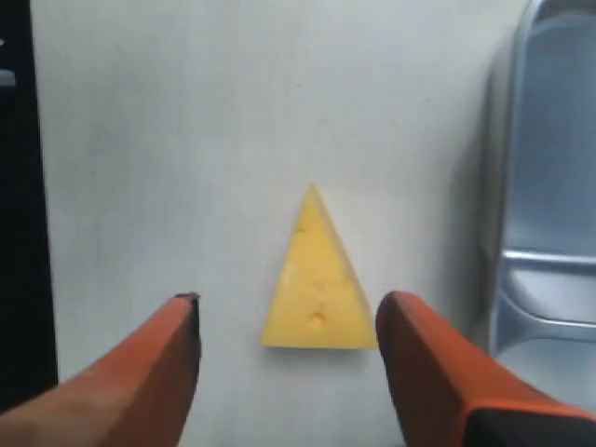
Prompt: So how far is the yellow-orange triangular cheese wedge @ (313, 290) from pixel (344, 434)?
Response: approx 0.091 metres

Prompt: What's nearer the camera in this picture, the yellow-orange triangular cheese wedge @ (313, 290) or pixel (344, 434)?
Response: It's the yellow-orange triangular cheese wedge @ (313, 290).

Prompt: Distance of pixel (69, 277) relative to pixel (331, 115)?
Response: Roughly 0.153 metres.

